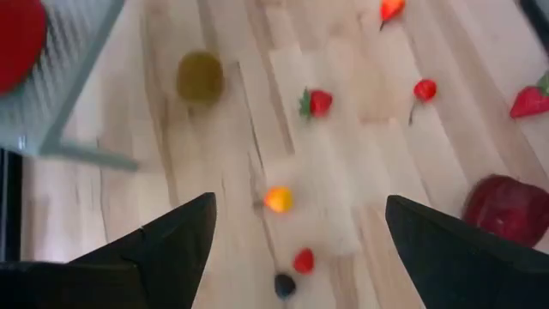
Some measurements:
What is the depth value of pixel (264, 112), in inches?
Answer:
14.5 inches.
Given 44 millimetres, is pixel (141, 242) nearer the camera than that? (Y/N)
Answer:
N.
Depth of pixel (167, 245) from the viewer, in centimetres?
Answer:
6.9 centimetres.
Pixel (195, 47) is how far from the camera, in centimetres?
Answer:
41.1 centimetres.
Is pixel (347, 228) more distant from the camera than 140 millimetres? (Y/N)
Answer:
Y.
